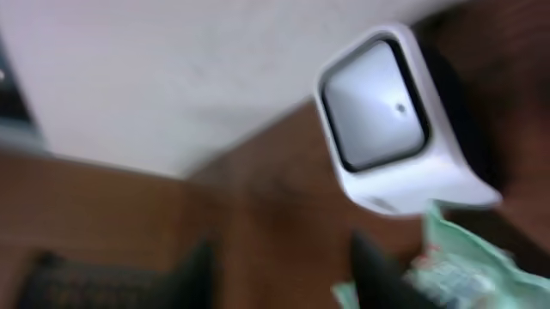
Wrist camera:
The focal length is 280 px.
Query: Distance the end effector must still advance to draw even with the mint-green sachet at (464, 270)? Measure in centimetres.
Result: 5.1 centimetres
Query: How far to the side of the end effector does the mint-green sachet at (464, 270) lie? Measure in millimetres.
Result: 115 millimetres to the right
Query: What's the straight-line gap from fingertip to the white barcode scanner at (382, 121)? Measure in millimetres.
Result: 122 millimetres
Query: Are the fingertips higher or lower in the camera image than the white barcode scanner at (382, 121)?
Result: lower
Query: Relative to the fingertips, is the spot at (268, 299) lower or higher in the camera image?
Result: lower
